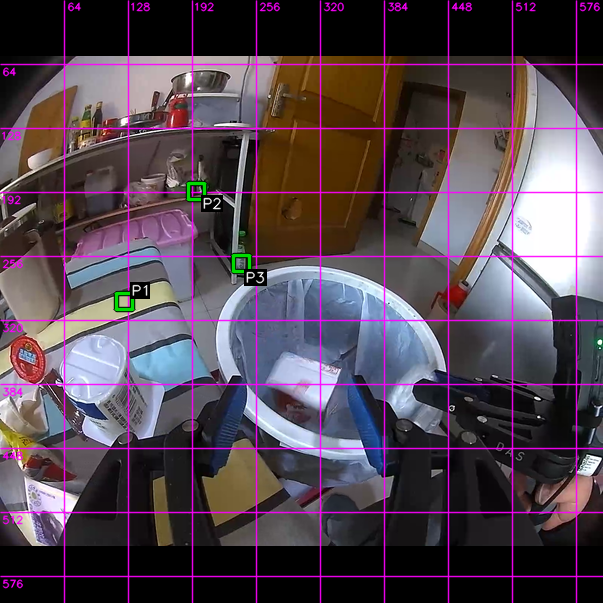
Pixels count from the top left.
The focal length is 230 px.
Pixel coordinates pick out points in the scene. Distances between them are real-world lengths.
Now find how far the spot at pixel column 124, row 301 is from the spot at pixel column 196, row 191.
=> 38.8 inches
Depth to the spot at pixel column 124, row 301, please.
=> 8.1 inches
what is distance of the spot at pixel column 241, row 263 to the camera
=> 42.0 inches
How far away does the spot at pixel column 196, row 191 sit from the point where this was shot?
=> 36.4 inches
